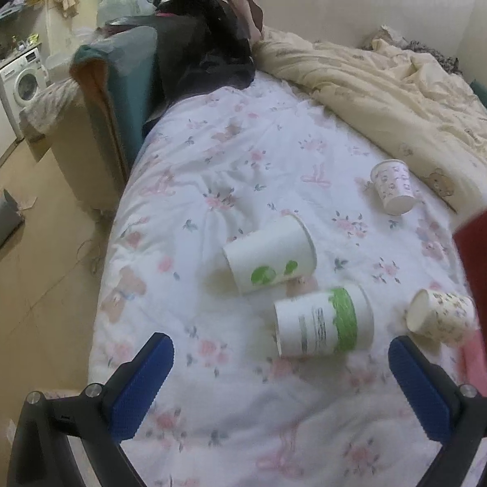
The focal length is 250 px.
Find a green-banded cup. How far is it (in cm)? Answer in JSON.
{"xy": [321, 321], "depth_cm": 21.0}
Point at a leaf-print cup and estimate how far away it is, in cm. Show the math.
Position in the image: (268, 260)
Edges: (231, 270), (311, 239)
Span in pixels = sqrt((311 - 231)**2 + (270 - 239)**2) = 86 px
True span ~ 8.3 cm
Depth = focal length * true span / span in pixels = 250 * 8.3 / 86 = 24.1 cm
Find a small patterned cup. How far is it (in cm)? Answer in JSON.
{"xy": [441, 316], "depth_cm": 23.7}
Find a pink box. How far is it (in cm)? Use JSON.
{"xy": [480, 370], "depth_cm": 22.5}
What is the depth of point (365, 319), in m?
0.209
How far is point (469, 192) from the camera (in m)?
0.360
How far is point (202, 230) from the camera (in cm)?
30.1
